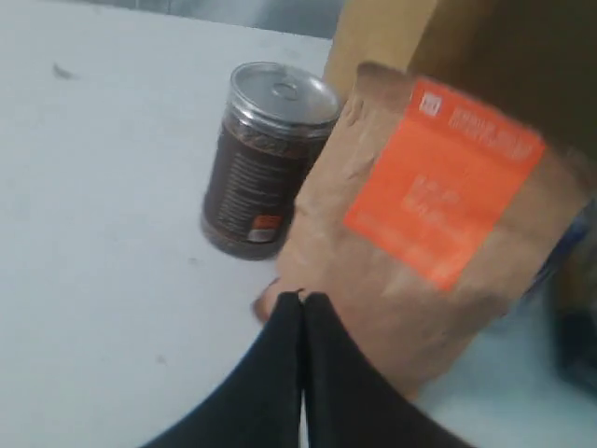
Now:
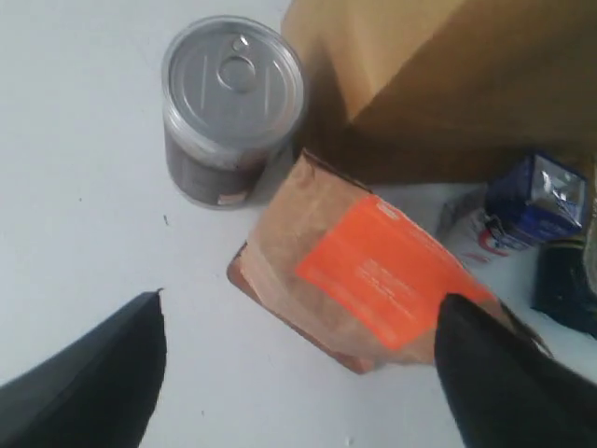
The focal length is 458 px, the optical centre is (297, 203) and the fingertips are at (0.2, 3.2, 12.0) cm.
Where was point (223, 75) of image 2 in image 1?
[276, 90]
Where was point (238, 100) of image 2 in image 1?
[288, 103]
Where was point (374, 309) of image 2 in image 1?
[425, 244]
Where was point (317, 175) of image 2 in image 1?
[365, 104]
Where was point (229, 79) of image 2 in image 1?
[281, 93]
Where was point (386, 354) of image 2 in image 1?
[439, 300]
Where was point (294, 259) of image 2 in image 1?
[344, 205]
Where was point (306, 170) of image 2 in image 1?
[355, 103]
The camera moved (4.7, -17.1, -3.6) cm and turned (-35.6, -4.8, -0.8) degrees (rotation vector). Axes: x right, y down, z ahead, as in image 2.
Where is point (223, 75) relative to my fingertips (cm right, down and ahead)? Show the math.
In image 1: (276, 90)
Lens distortion: small
Without the rotation = (276, 90) rotated by (35.6, 4.8, 0.8) degrees = (320, -333)
Disparity in y = -333 - 75 = -408 px
Pixels from centre = -333 - 203 = -536 px
Depth = (focal length · move down - pixels from centre · move ahead) / disparity = (458 · (-17.1) - (-536) · (-3.6)) / (-408) = (-7831.8 - 1929.6) / (-408) = -9761.4 / (-408) = 23.9 cm
Right of the camera = (x - centre x) · depth / focal length = (223 - 297) · 23.9 / 458 = -3.9 cm
Down from the camera = (y - centre y) · depth / focal length = (75 - 203) · 23.9 / 458 = -6.7 cm
From the fingertips = (right, down, depth) - fingertips = (-3.9, -6.7, 23.9) - (0.2, 3.2, 12.0) = (-4.1, -9.9, 11.9) cm
Is that point where the fingertips would close? no
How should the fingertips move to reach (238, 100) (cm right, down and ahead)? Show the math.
In image 1: (288, 103)
Lens distortion: small
Without the rotation = (288, 103) rotated by (35.6, 4.8, 0.8) degrees = (337, -305)
Disparity in y = -305 - 100 = -405 px
Pixels from centre = -305 - 203 = -508 px
Depth = (focal length · move down - pixels from centre · move ahead) / disparity = (458 · (-17.1) - (-508) · (-3.6)) / (-405) = (-7831.8 - 1828.8) / (-405) = -9660.6 / (-405) = 23.9 cm
Right of the camera = (x - centre x) · depth / focal length = (238 - 297) · 23.9 / 458 = -3.1 cm
Down from the camera = (y - centre y) · depth / focal length = (100 - 203) · 23.9 / 458 = -5.4 cm
From the fingertips = (right, down, depth) - fingertips = (-3.1, -5.4, 23.9) - (0.2, 3.2, 12.0) = (-3.3, -8.6, 11.9) cm
Is that point where the fingertips would close? no
